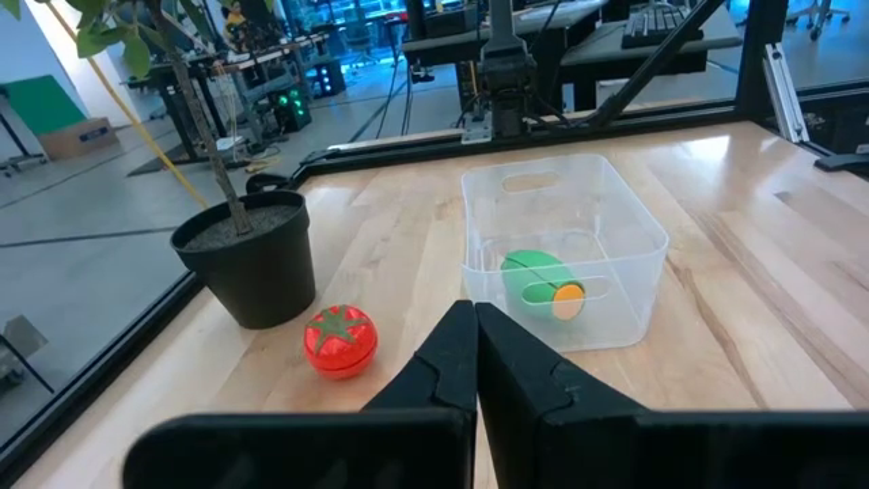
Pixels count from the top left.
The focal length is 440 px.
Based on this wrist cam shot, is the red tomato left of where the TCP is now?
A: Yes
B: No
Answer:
A
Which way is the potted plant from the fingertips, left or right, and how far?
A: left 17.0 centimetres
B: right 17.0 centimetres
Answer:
A
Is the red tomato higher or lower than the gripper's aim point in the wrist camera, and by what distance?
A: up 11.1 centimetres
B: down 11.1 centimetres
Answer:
B
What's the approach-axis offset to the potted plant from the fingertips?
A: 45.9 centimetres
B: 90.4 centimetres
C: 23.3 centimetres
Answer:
C
